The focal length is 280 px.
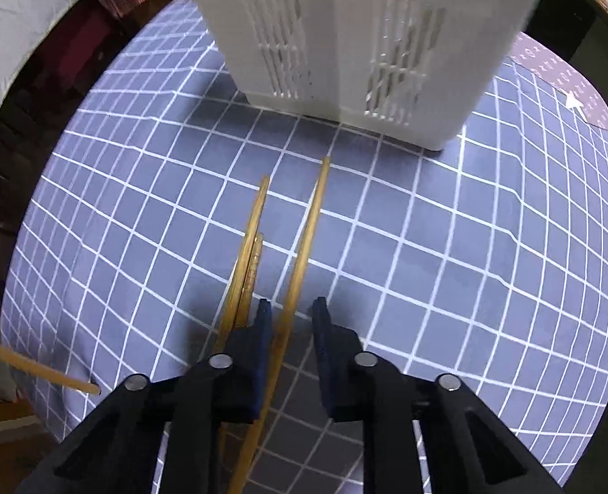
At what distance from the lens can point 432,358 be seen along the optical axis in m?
0.127

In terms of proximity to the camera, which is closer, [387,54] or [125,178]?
[387,54]

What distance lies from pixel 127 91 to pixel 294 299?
0.242 metres

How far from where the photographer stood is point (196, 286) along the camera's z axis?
14.7 centimetres

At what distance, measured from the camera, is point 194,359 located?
0.456 feet

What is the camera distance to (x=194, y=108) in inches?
6.85

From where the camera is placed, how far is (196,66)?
0.605ft

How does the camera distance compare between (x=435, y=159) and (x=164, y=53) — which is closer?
(x=435, y=159)

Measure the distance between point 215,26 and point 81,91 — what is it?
128.7 cm

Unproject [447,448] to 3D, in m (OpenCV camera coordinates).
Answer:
(0.037, 0.050, 0.048)

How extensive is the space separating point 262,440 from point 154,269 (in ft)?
0.393

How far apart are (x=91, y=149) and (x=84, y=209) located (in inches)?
2.36

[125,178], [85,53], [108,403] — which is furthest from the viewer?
[85,53]

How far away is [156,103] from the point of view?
18.1cm

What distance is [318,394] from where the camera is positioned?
0.130 metres

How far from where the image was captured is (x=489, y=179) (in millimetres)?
141

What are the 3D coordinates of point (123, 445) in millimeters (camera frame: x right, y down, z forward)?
(-42, 48, 43)

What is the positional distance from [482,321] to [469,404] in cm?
8.5

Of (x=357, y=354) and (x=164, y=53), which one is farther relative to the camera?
(x=164, y=53)

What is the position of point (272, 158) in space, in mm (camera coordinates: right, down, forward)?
(-18, -52, 157)

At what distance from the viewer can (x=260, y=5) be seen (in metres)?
0.080

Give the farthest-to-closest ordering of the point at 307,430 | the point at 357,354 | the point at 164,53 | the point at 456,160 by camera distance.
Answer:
the point at 164,53 → the point at 456,160 → the point at 307,430 → the point at 357,354
